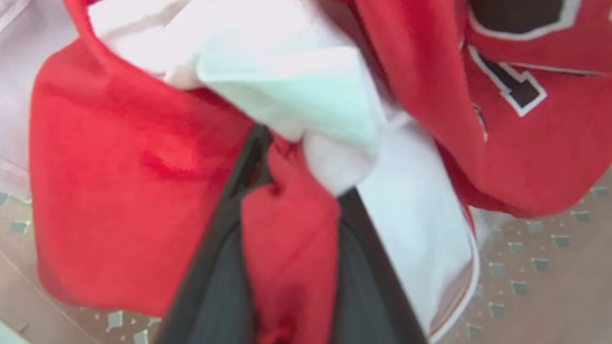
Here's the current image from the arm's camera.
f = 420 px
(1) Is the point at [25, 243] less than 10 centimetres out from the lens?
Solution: No
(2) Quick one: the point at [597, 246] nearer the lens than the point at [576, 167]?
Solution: No
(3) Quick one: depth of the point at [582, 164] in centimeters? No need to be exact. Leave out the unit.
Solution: 14
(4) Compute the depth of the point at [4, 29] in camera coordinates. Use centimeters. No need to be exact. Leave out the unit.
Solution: 12
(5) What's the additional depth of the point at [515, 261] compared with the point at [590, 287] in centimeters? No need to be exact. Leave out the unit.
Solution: 3
